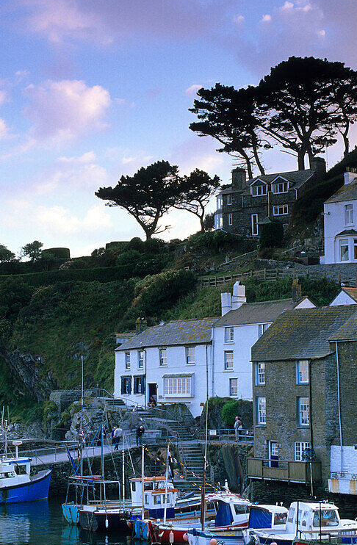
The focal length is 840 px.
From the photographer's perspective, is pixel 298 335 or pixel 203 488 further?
pixel 298 335

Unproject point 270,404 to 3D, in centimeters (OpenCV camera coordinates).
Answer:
(491, 701, 4500)

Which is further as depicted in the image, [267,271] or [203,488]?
[267,271]

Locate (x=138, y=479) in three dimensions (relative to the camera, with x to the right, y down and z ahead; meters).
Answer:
(-2.01, 10.40, 42.60)

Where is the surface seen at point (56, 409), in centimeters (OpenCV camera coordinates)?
(-955, 1074, 6644)

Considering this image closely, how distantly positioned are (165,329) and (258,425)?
2002 centimetres

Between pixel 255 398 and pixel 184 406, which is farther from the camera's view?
pixel 184 406

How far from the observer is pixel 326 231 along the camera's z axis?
234 ft

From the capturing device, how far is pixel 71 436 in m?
58.9

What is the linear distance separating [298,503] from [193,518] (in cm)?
707

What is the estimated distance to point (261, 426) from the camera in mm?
45658

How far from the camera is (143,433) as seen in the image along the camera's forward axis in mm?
54305

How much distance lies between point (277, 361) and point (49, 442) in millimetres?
22247

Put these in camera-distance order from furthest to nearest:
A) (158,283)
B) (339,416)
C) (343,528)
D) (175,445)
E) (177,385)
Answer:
(158,283), (177,385), (175,445), (339,416), (343,528)

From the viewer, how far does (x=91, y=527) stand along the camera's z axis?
42927 millimetres

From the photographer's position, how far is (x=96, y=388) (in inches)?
2716

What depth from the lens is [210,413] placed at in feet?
183

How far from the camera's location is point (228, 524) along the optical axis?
1477 inches

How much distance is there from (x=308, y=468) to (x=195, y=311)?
30797 millimetres

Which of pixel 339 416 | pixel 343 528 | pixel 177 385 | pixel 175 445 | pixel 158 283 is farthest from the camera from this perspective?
pixel 158 283

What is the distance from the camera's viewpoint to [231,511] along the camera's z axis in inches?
1481

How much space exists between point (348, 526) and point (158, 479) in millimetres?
11982

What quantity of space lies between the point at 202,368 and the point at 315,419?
59.0 feet
